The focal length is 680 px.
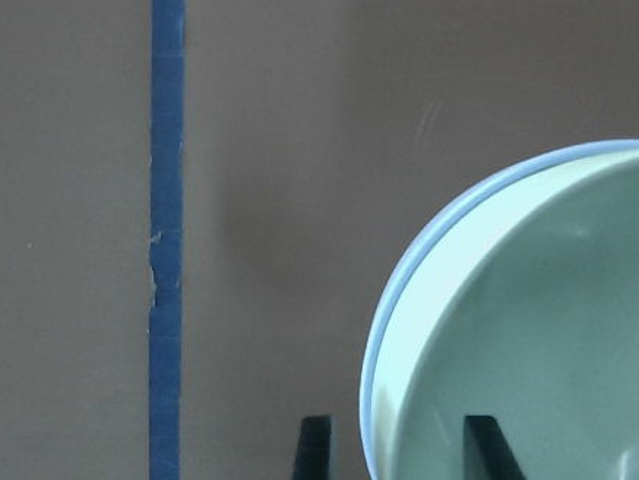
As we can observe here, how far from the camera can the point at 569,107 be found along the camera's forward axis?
0.716ft

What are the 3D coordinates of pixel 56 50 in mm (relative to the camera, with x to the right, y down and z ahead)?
(-80, -57, 207)

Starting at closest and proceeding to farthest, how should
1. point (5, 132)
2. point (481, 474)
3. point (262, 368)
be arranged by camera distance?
point (481, 474)
point (5, 132)
point (262, 368)

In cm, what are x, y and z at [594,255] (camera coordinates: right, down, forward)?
(8.6, 0.5, 20.8)

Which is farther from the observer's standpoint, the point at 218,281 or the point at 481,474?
the point at 218,281

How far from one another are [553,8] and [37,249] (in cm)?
18.2

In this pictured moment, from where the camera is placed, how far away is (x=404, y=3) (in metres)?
0.209

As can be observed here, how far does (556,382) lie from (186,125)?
0.478 feet

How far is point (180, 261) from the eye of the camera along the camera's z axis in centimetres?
22.3

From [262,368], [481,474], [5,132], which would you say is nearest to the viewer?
[481,474]

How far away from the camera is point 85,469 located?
0.775ft

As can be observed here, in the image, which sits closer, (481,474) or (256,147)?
(481,474)

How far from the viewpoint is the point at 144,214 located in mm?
219

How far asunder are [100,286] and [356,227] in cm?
8.5

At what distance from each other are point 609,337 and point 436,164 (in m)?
0.079

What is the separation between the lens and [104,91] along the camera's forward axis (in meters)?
0.210

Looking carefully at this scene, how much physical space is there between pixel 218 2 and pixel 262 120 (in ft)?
0.125

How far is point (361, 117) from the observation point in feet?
0.706

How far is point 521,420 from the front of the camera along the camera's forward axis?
0.222 metres

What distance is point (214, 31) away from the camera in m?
0.208

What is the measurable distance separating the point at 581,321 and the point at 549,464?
0.158 feet

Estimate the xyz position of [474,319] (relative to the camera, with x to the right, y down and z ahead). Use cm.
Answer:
(4.8, 2.5, 21.1)
